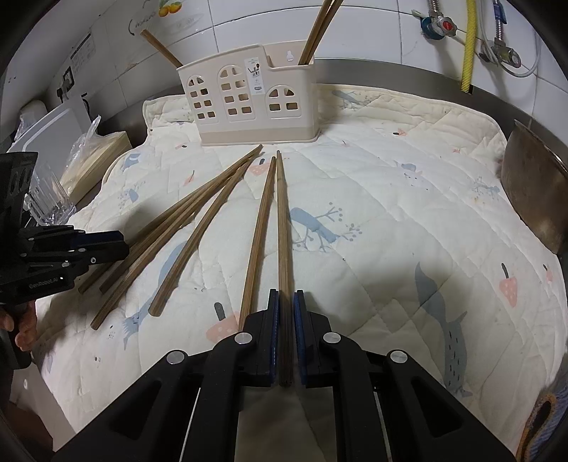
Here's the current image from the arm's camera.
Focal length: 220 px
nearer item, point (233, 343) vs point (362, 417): point (362, 417)
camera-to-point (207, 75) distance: 8 inches
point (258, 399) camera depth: 4 inches
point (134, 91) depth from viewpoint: 14 inches
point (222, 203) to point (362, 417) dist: 8 inches
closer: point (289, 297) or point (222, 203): point (289, 297)
